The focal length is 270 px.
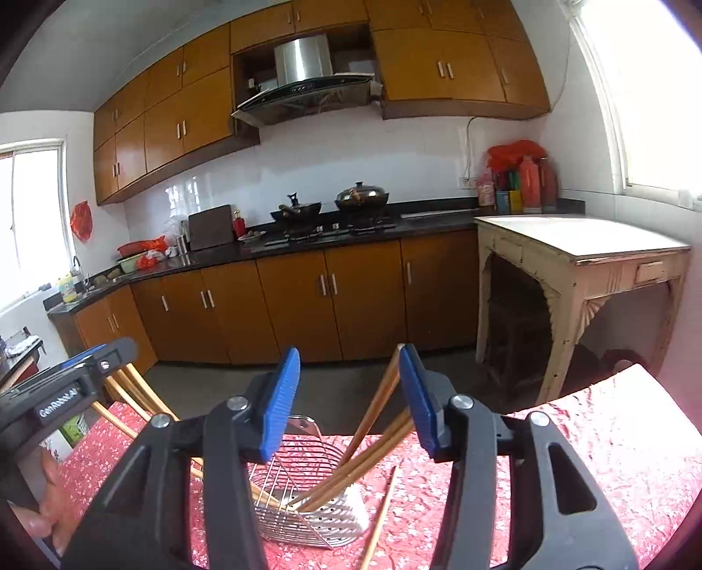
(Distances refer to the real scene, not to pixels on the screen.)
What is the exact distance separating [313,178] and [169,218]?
1.344 meters

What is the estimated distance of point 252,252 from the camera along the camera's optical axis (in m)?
1.387

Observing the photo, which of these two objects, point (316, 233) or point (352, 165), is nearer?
point (316, 233)

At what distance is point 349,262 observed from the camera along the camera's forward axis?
134.1 cm

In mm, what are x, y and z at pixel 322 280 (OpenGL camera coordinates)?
(-141, 29, -1384)

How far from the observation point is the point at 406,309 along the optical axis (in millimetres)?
1406

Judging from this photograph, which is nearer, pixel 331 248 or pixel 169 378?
pixel 331 248

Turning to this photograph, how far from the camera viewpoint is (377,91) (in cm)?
131.7

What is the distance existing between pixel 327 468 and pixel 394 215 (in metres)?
1.650

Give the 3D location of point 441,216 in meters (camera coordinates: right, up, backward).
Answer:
(0.551, 0.419, -1.533)

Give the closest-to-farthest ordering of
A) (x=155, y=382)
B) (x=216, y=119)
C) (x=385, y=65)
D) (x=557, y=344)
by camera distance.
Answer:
(x=557, y=344) → (x=385, y=65) → (x=216, y=119) → (x=155, y=382)

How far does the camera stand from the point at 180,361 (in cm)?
169.6

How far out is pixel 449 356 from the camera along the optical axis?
1467mm

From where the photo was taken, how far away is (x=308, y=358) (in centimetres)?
156.7

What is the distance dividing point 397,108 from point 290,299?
1295 mm

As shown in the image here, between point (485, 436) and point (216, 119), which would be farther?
point (216, 119)

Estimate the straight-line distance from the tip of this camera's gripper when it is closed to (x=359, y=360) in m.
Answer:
1.533

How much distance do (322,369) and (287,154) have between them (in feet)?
4.799

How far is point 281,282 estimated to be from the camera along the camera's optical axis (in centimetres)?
140.3

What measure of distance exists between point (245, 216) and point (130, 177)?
107.0 cm

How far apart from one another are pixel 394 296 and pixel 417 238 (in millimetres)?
323

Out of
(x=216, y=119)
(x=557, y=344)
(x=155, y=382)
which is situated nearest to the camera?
(x=557, y=344)

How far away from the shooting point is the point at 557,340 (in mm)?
566

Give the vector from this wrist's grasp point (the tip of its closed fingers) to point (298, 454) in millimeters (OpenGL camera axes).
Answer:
(-78, -213, -210)

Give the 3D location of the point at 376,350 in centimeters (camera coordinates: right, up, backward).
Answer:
(14.9, -36.5, -150.9)

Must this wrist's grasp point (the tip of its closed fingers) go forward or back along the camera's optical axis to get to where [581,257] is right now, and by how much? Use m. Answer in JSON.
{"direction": "forward", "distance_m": 0.318}

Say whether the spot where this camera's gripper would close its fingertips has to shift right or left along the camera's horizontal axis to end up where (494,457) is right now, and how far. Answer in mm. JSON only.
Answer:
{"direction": "right", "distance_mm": 36}
